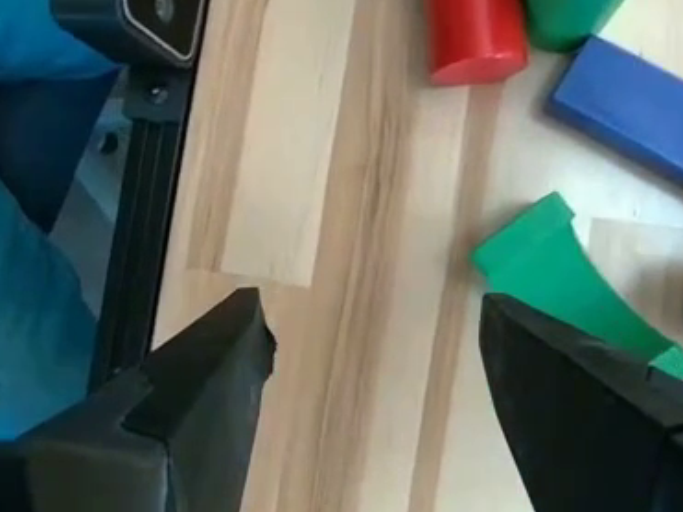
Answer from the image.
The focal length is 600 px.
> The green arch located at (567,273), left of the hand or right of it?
right
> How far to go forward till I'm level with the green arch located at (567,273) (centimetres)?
7
